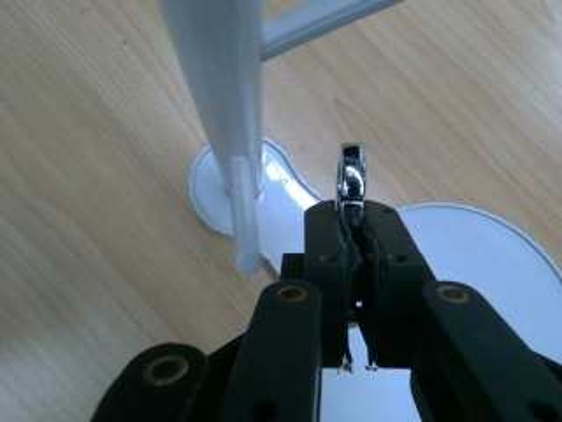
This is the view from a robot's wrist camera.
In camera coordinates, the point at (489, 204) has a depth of 22.7 centimeters.
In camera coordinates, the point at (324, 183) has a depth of 22.6 centimeters.
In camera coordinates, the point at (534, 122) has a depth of 23.9 centimeters.
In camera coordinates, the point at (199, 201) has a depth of 20.8 centimeters.
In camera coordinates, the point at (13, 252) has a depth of 21.4 centimeters.
